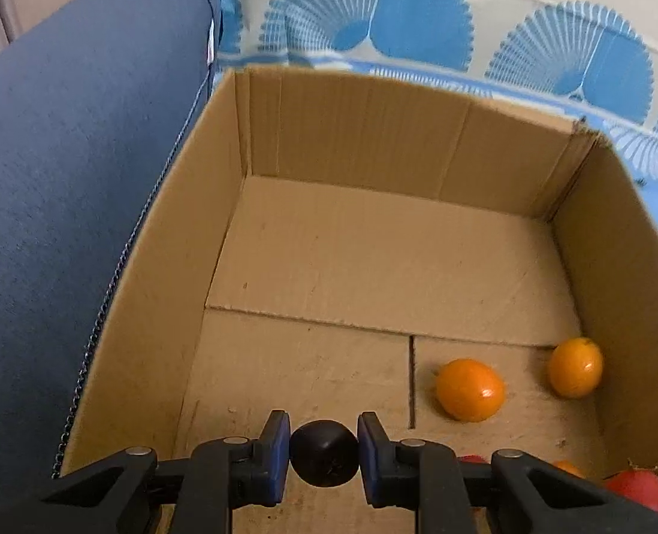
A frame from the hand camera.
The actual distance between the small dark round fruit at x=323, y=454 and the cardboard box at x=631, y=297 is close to 228 mm.
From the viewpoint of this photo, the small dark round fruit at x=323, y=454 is 127 mm away.
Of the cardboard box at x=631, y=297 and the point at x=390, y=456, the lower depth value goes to the point at x=390, y=456.
